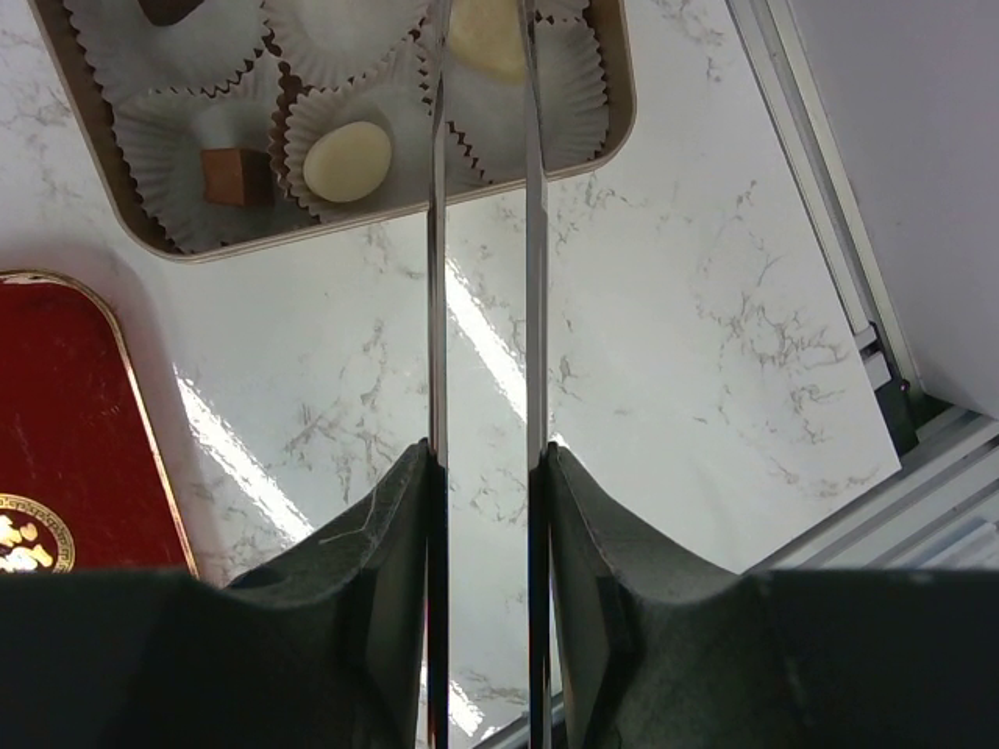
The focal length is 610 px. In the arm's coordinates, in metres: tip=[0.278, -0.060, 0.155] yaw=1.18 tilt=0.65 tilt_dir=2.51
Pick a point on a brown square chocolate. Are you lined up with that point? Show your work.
Brown square chocolate: pixel (238, 172)
Spot straight below the gripper: (437, 349)
Gap right in the image ≈ -0.072 m
Gap up in the image ≈ 0.075 m
Image right, in the arm's axes = (cos(yaw), sin(yaw)) = (cos(1.18), sin(1.18)) = (0.381, 0.925)
Image up, in the arm's axes = (-sin(yaw), cos(yaw)) = (-0.925, 0.381)
Move = gap right · image right + gap up · image up = -0.072 · (0.381, 0.925) + 0.075 · (-0.925, 0.381) = (-0.097, -0.038) m
Target = tip + move = (0.278, -0.060) + (-0.097, -0.038) = (0.181, -0.098) m
Distance to move = √((-0.097)² + (-0.038)²) = 0.104 m
Lined up (within 0.02 m)? 0.104 ≥ 0.02, so no
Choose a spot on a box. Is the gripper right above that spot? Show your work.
Box: pixel (110, 155)
Spot straight below the gripper: (437, 349)
Gap right in the image ≈ -0.109 m
Gap up in the image ≈ 0.079 m
Image right, in the arm's axes = (cos(yaw), sin(yaw)) = (cos(1.18), sin(1.18)) = (0.381, 0.925)
Image up, in the arm's axes = (-sin(yaw), cos(yaw)) = (-0.925, 0.381)
Move = gap right · image right + gap up · image up = -0.109 · (0.381, 0.925) + 0.079 · (-0.925, 0.381) = (-0.115, -0.071) m
Target = tip + move = (0.278, -0.060) + (-0.115, -0.071) = (0.163, -0.131) m
Distance to move = √((-0.115)² + (-0.071)²) = 0.135 m
Lined up (within 0.02 m)? 0.135 ≥ 0.02, so no
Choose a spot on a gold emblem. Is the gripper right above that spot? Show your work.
Gold emblem: pixel (36, 542)
Spot straight below the gripper: (437, 349)
Gap right in the image ≈ -0.183 m
Gap up in the image ≈ -0.081 m
Image right, in the arm's axes = (cos(yaw), sin(yaw)) = (cos(1.18), sin(1.18)) = (0.381, 0.925)
Image up, in the arm's axes = (-sin(yaw), cos(yaw)) = (-0.925, 0.381)
Move = gap right · image right + gap up · image up = -0.183 · (0.381, 0.925) + (-0.081) · (-0.925, 0.381) = (0.005, -0.200) m
Target = tip + move = (0.278, -0.060) + (0.005, -0.200) = (0.283, -0.260) m
Distance to move = √(0.005² + (-0.200)²) = 0.200 m
Lined up (within 0.02 m)? 0.200 ≥ 0.02, so no
